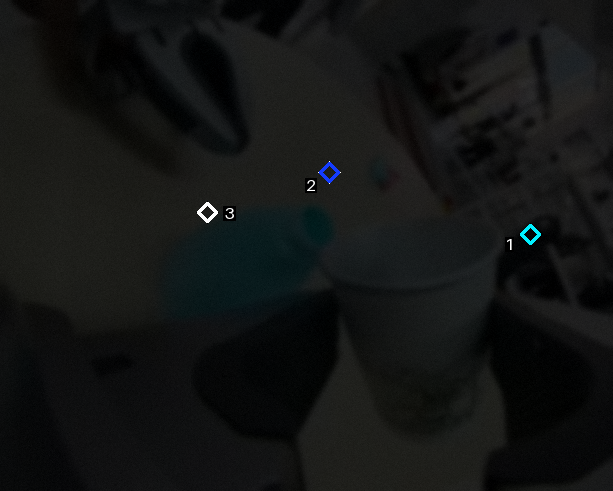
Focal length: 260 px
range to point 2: 15 in
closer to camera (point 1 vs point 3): point 3
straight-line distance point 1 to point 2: 56 in
